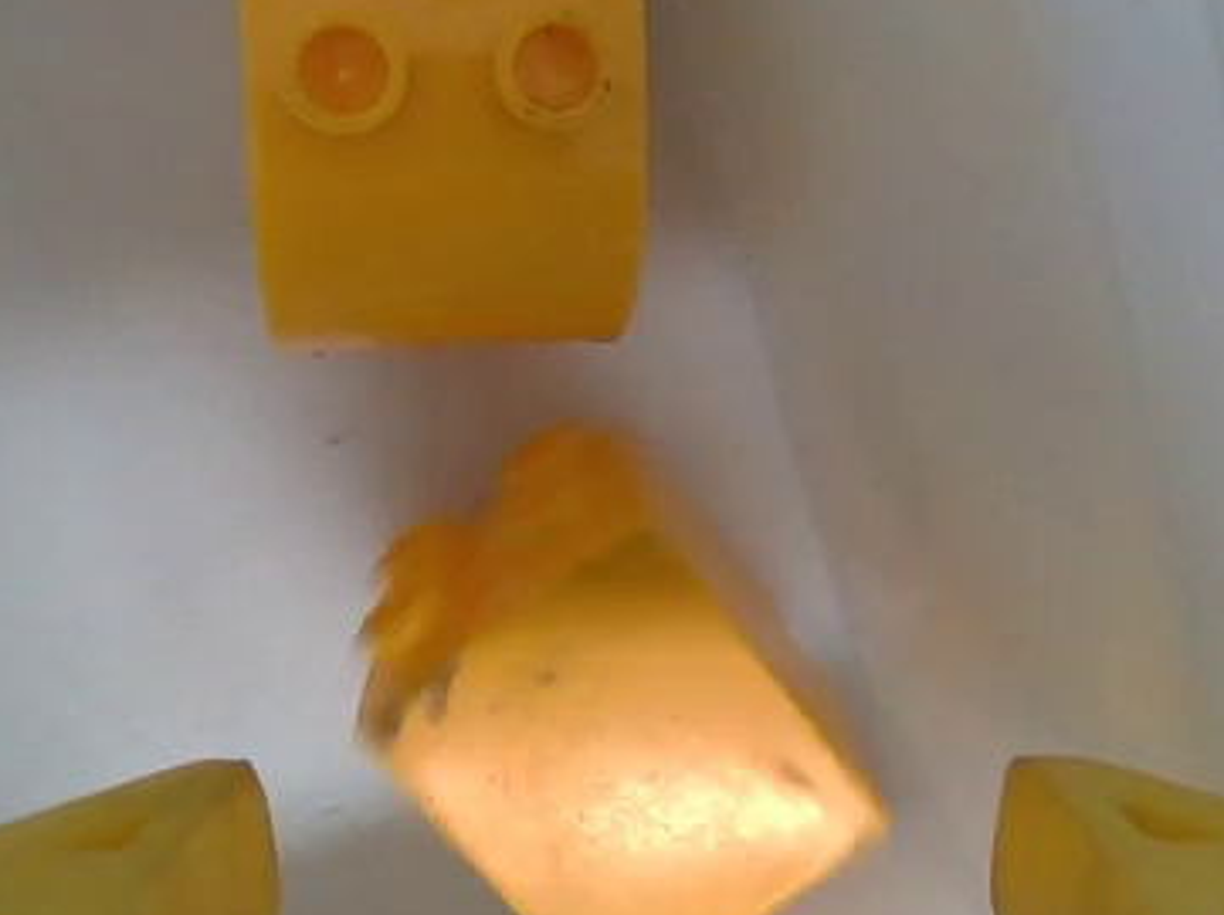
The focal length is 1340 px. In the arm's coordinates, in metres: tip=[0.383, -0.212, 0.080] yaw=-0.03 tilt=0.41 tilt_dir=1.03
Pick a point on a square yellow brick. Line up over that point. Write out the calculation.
Square yellow brick: pixel (615, 740)
Spot straight below the gripper: (575, 704)
Gap right in the image ≈ 0.003 m
Gap up in the image ≈ -0.004 m
Image right, in the arm's axes = (cos(yaw), sin(yaw)) = (cos(-0.03), sin(-0.03)) = (1.000, -0.030)
Image up, in the arm's axes = (-sin(yaw), cos(yaw)) = (0.030, 1.000)
Move = gap right × image right + gap up × image up = 0.003 × (1.000, -0.030) + (-0.004) × (0.030, 1.000) = (0.003, -0.004) m
New position = tip + move = (0.383, -0.212) + (0.003, -0.004) = (0.386, -0.216) m
Distance to move = √(0.003² + (-0.004)²) = 0.005 m
Lined up before the move (within 0.02 m)? 0.005 < 0.02, so yes
